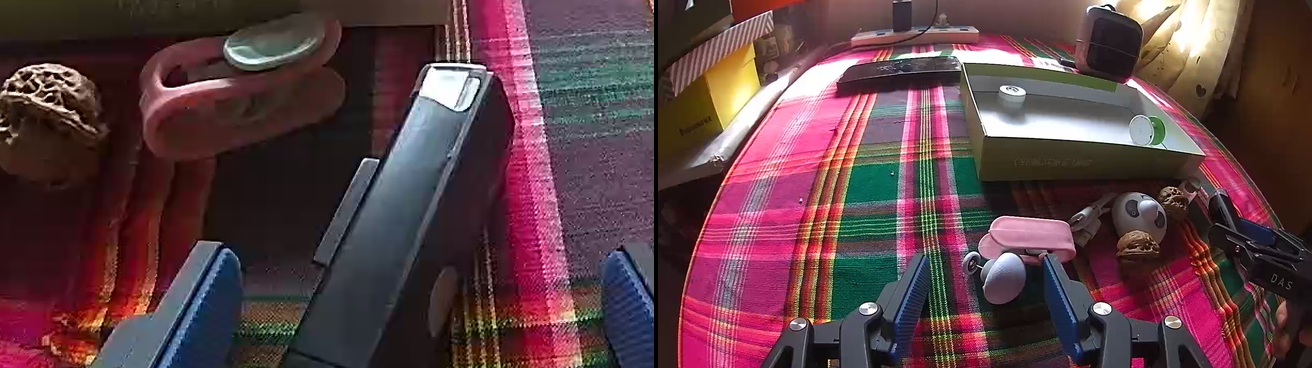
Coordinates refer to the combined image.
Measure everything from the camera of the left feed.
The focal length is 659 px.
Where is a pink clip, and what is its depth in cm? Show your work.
Position in the image: (240, 88)
Edge pixels: (141, 113), (330, 66)
Size in pixels = √((330 − 141)² + (113 − 66)²) = 195 px
Actual size ≈ 4.4 cm
Distance from the camera = focal length × actual size / size in pixels = 659 × 4.4 / 195 = 14.9 cm
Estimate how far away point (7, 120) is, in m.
0.13
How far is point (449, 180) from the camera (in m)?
0.11
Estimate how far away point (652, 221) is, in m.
0.13
